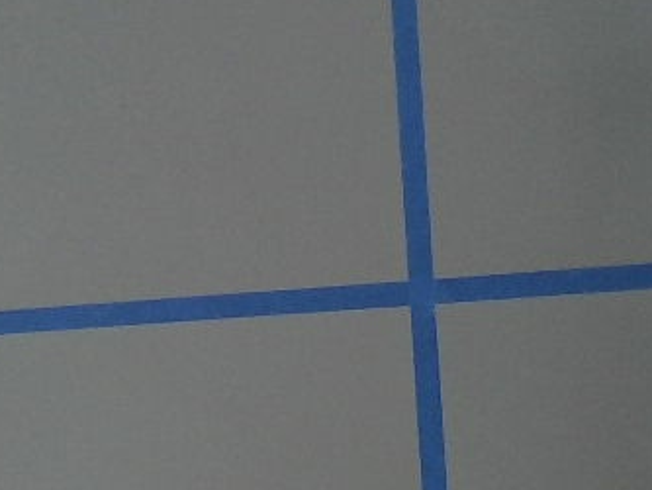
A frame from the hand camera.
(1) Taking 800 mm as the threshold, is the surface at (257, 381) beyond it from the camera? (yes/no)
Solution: no
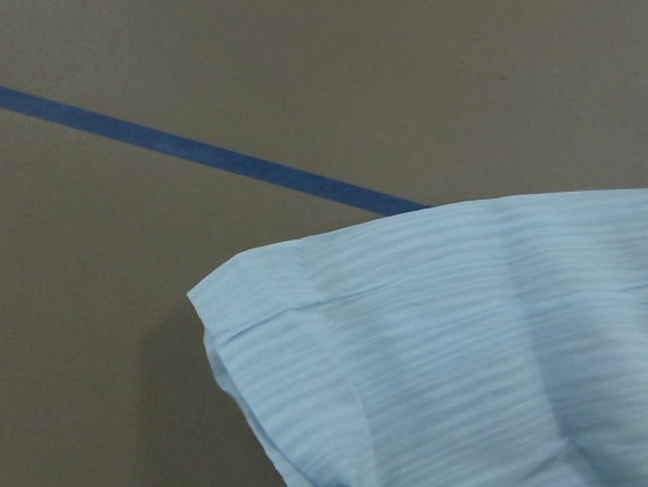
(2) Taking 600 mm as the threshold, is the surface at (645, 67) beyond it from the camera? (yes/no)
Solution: no
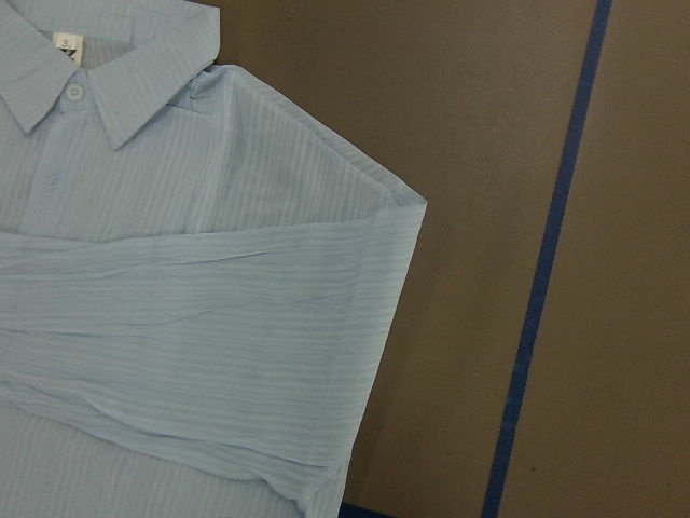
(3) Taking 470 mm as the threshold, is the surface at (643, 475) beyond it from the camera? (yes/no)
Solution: no
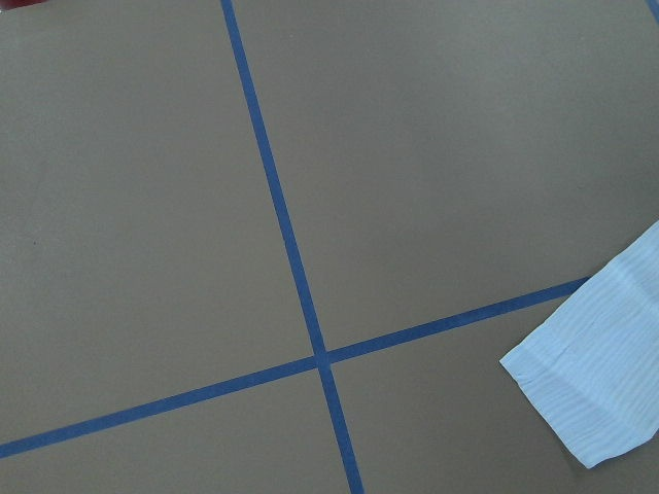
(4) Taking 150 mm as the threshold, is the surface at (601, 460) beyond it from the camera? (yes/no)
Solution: yes
